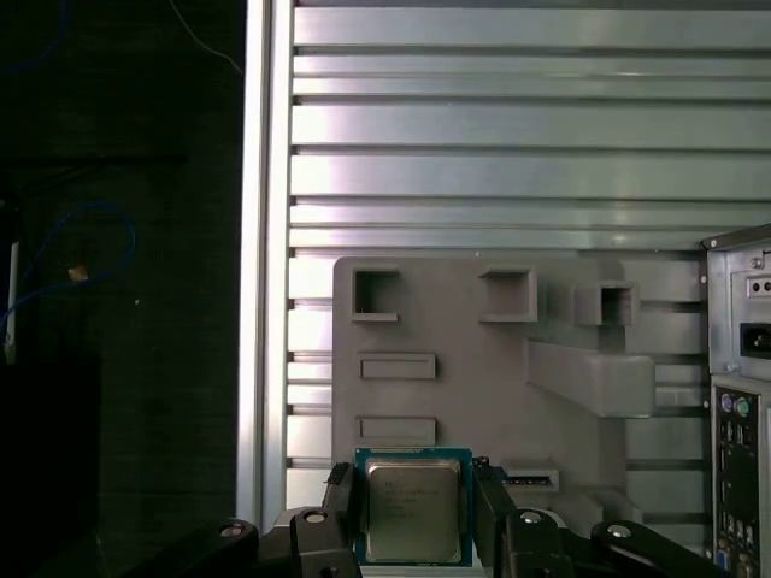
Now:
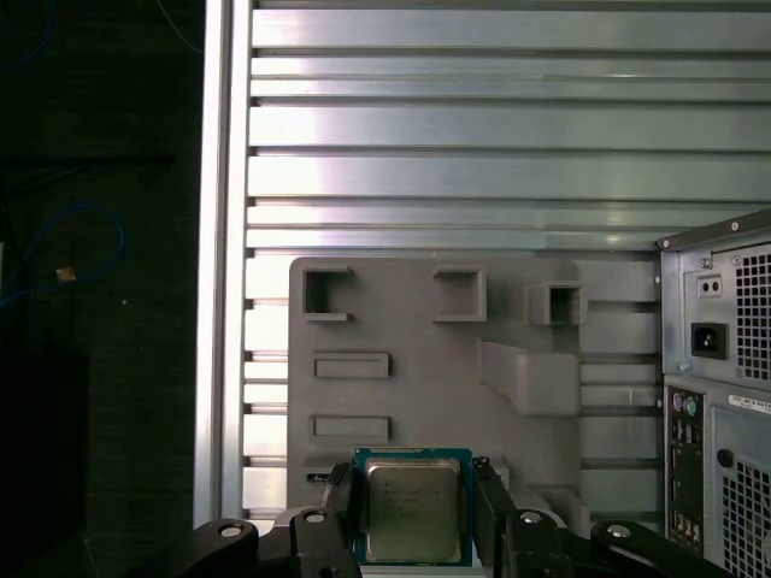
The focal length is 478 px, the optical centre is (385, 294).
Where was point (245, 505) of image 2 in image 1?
[288, 506]
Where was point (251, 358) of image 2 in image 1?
[293, 358]
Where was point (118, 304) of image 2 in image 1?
[130, 303]
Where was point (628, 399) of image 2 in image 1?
[673, 399]
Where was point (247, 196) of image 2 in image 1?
[289, 195]
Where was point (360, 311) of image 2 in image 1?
[406, 311]
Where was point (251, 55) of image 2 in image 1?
[292, 54]
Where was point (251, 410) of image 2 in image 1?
[293, 410]
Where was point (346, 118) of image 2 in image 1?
[388, 117]
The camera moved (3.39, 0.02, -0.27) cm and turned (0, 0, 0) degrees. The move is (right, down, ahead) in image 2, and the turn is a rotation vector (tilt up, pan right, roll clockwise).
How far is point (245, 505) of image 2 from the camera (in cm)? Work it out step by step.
Match in image 1: (288, 506)
Lens distortion: small
Without the rotation = (288, 506) rotated by (0, 0, 0) degrees = (288, 506)
Disparity in x = 288 - 245 = 43 px
Pixels from centre = 288 - 385 = -97 px
Depth = (focal length * move right - pixels from centre * move ahead) / disparity = (478 * 3.39 - (-97) * (-0.27)) / 43 = (1620.42 - 26.19) / 43 = 1594.23 / 43 = 37.1 cm
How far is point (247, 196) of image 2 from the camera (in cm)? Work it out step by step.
Match in image 1: (289, 195)
Lens distortion: small
Without the rotation = (289, 195) rotated by (0, 0, 0) degrees = (289, 195)
Disparity in x = 289 - 247 = 42 px
Pixels from centre = 289 - 385 = -96 px
Depth = (focal length * move right - pixels from centre * move ahead) / disparity = (478 * 3.39 - (-96) * (-0.27)) / 42 = (1620.42 - 25.92) / 42 = 1594.5 / 42 = 38.0 cm
